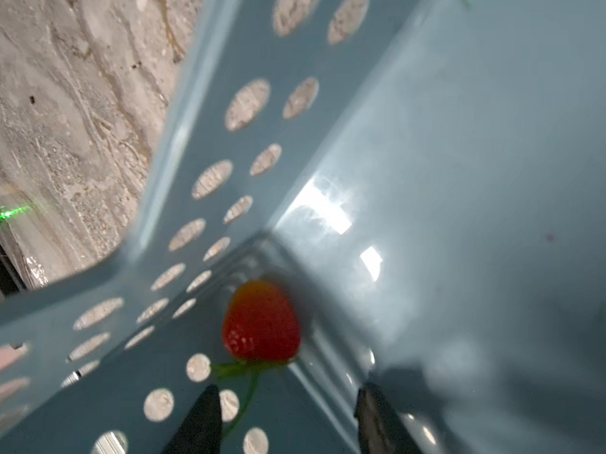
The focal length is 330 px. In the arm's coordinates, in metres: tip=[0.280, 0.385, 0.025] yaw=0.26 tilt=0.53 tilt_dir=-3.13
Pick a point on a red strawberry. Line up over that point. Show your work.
Red strawberry: at (262, 323)
Where the gripper would land: (322, 367)
Gap right in the picture ~ -0.013 m
Gap up in the picture ~ 0.021 m
Picture right, in the arm's axes = (cos(yaw), sin(yaw)) = (cos(0.26), sin(0.26)) = (0.966, 0.257)
Picture up, in the arm's axes = (-sin(yaw), cos(yaw)) = (-0.257, 0.966)
Move = gap right * picture right + gap up * picture up = -0.013 * (0.966, 0.257) + 0.021 * (-0.257, 0.966) = (-0.018, 0.017) m
New position = tip + move = (0.280, 0.385) + (-0.018, 0.017) = (0.262, 0.402) m
Length of the move = sqrt((-0.018)**2 + 0.017**2) = 0.025 m
Lined up already (within 0.02 m)? 0.025 >= 0.02, so no
